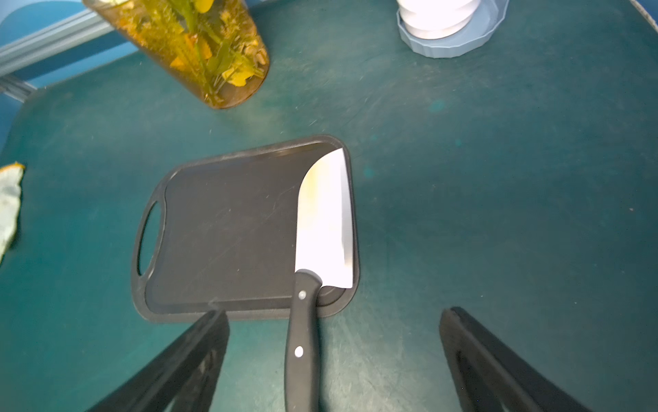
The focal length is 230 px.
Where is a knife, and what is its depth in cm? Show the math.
Location: (325, 248)
Opposite edges: (294, 278), (352, 283)
Span in the image = √((352 − 294)² + (283 − 278)²) = 58 px
Real span ≈ 6.6 cm
Distance from the camera = focal length × real span ÷ span in the image = 230 × 6.6 ÷ 58 = 26.2 cm
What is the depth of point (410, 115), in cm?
30.4
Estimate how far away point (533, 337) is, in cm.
20.1
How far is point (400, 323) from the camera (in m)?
0.227
